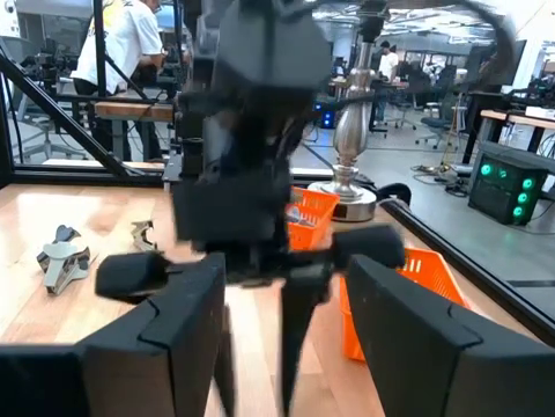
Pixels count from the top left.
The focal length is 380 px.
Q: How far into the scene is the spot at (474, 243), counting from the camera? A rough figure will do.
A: 264 centimetres
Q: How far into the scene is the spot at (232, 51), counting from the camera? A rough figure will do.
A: 20 centimetres
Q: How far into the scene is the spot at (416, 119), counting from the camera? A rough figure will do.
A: 492 centimetres
